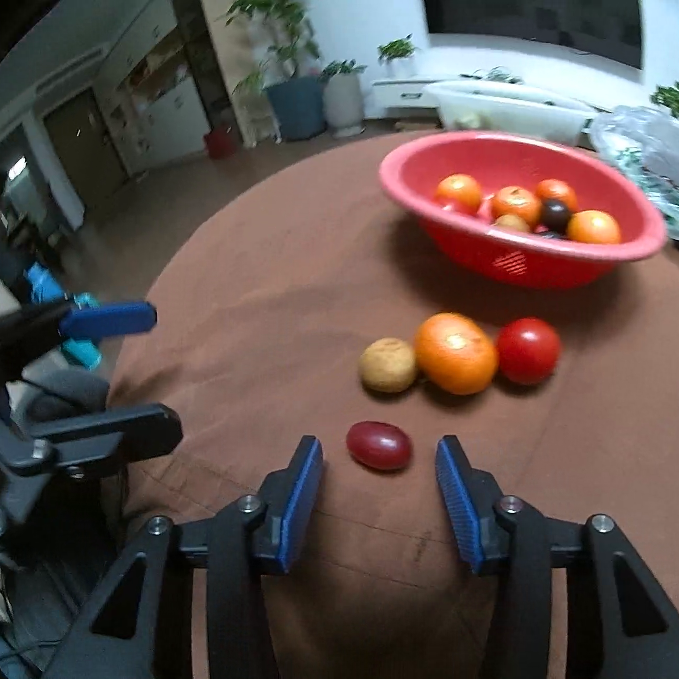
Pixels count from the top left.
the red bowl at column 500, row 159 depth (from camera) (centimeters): 22.3
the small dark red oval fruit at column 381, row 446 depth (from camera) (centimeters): 11.9
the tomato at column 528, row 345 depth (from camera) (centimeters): 12.2
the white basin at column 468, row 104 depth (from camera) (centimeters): 25.1
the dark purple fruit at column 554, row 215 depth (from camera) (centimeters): 17.3
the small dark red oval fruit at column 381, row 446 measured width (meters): 0.018
